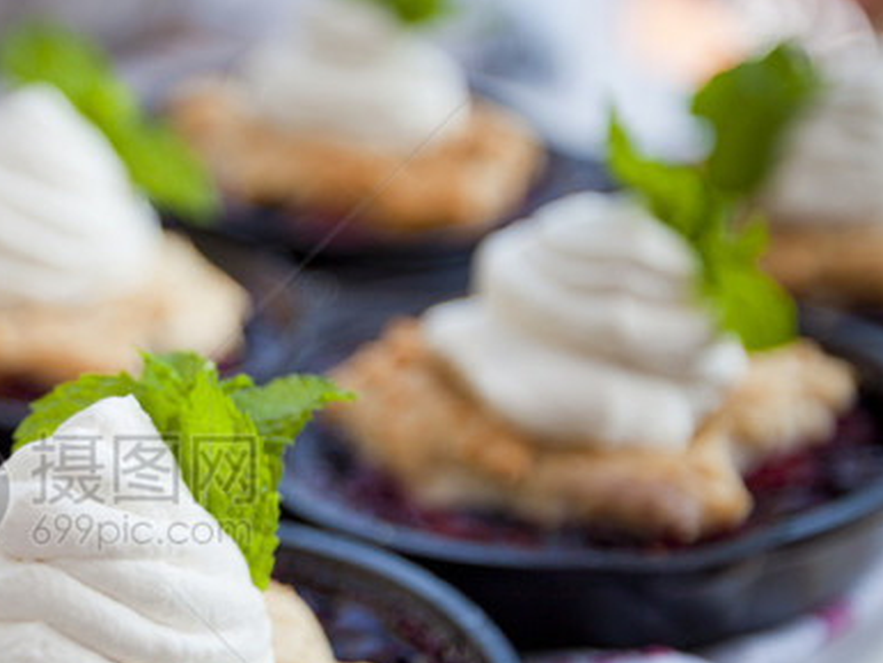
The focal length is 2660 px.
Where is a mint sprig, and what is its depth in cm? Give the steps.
Position in the image: (209, 437)
Edge pixels: (63, 384), (280, 466)
Size in pixels = √((280 − 63)² + (466 − 384)²) = 232 px
Physical size ≈ 3.6 cm
Distance from the camera = focal length × physical size / size in pixels = 2660 × 3.6 / 232 = 41.3 cm
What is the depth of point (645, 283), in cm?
51.5
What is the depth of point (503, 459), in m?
0.505
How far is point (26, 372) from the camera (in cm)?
56.2
